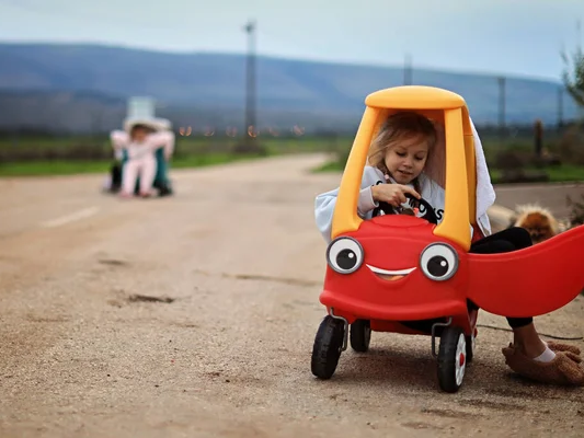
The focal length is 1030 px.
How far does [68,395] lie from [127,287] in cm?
305

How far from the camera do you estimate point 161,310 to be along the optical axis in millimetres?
6453

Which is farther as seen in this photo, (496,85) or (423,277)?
(496,85)

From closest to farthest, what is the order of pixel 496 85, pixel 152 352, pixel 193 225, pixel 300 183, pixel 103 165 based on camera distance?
pixel 152 352 < pixel 193 225 < pixel 496 85 < pixel 300 183 < pixel 103 165

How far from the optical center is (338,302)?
4.52m

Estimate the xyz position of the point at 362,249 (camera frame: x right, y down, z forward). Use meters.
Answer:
(0.31, 0.13, 4.52)

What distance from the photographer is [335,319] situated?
15.1 ft

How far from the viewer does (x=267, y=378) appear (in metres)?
4.68

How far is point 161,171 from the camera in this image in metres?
17.3

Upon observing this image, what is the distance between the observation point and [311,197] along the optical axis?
16392mm

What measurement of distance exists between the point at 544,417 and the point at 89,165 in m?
24.7

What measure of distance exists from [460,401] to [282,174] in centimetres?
2059

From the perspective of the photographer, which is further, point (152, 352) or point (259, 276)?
point (259, 276)

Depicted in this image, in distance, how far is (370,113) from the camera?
4.82 metres

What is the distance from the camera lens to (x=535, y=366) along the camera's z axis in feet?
15.3

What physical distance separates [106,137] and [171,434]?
7233 centimetres

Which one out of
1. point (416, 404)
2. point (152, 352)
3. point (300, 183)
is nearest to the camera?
point (416, 404)

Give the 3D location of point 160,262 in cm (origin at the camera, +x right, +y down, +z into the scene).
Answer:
(-111, 36, 869)

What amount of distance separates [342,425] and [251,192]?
13864mm

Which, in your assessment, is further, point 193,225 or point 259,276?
point 193,225

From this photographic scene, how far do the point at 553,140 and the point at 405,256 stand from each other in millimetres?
8239

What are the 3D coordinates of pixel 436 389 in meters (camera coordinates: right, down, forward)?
(0.63, 0.74, 4.52)

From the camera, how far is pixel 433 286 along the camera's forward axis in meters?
4.43
